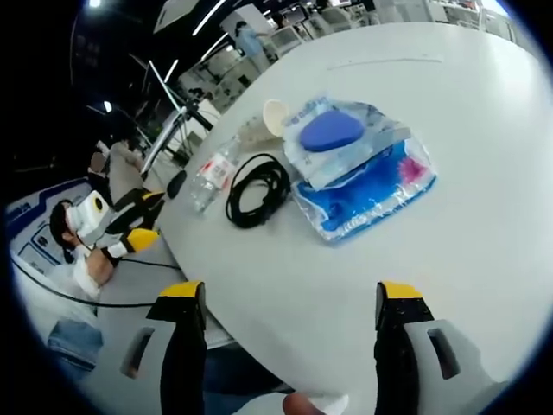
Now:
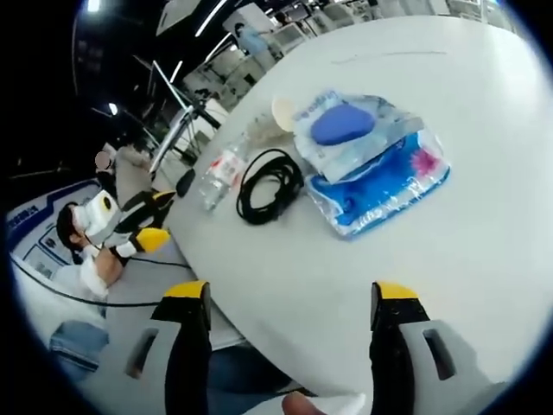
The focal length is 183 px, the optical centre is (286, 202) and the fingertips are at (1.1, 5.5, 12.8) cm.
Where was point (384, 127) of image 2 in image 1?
[371, 136]
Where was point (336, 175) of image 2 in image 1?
[321, 183]
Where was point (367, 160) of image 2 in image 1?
[353, 168]
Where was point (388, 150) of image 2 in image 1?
[374, 157]
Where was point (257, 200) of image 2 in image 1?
[246, 204]
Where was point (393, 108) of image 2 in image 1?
[383, 116]
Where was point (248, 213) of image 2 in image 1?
[237, 216]
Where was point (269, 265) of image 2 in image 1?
[256, 268]
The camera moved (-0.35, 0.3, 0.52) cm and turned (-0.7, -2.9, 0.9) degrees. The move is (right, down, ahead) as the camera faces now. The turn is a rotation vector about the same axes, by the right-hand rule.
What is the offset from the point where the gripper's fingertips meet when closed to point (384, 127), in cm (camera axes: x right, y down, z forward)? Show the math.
In image 1: (371, 136)
Lens distortion: too large to triangulate
Depth ≈ 14.2 cm
Right of the camera ≈ 9.2 cm
Down from the camera ≈ -6.9 cm
From the fingertips = (right, down, depth) − fingertips = (9.2, -6.9, 14.2) − (1.1, 5.5, 12.8) = (8.1, -12.4, 1.4) cm
Would closing now pinch that exact spot? no
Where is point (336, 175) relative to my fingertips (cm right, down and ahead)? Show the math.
In image 1: (321, 183)
Lens distortion: small
Corrected for the turn = (321, 183) rotated by (0.7, 2.9, -0.9) degrees = (330, 180)
Shift in x = 330 − 336 = -6 px, too small to triangulate
Depth ≈ 14.3 cm
Right of the camera ≈ 4.1 cm
Down from the camera ≈ -2.1 cm
From the fingertips = (right, down, depth) − fingertips = (4.1, -2.1, 14.3) − (1.1, 5.5, 12.8) = (3.0, -7.6, 1.5) cm
Would closing now pinch that exact spot? no
